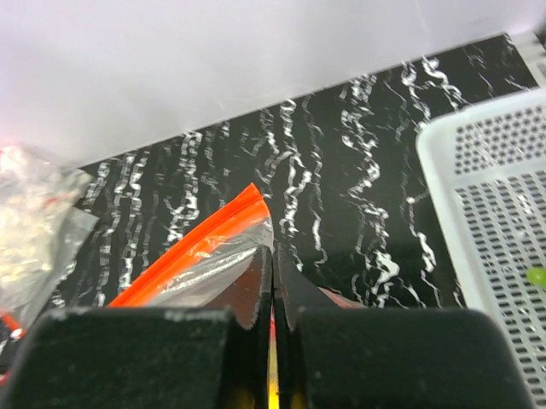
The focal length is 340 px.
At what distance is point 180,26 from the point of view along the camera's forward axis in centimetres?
50.3

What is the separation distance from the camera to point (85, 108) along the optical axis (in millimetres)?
641

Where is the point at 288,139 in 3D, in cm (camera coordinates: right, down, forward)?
(2.2, -12.4, 60.1)

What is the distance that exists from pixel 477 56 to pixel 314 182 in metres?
0.33

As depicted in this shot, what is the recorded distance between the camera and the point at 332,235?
0.49 meters

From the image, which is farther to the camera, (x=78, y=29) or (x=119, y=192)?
(x=119, y=192)

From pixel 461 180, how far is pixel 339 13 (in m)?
0.30

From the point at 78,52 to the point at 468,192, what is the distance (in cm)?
62.4

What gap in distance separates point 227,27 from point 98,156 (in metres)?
0.46

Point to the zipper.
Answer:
[200,243]

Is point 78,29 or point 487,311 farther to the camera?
point 78,29

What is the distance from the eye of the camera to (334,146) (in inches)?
22.00

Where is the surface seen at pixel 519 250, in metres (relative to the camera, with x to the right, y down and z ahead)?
(0.286, 0.050, 0.388)

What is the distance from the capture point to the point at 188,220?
1.982 feet

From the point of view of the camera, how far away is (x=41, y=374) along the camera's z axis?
30mm

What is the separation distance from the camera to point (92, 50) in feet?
1.74

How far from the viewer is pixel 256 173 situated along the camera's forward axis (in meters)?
0.59

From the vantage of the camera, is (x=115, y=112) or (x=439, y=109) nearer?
(x=439, y=109)
